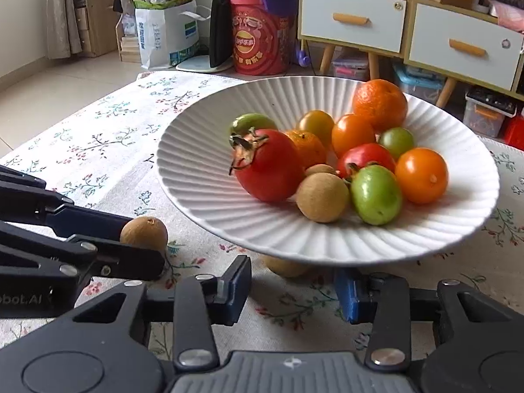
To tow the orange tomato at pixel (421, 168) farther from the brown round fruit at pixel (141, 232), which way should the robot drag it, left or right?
Right
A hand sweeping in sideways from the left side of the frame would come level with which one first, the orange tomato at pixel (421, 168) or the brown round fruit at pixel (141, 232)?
The brown round fruit
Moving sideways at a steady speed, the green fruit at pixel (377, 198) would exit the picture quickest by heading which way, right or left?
Right
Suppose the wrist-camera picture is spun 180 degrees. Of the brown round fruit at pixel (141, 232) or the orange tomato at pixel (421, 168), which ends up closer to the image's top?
The brown round fruit
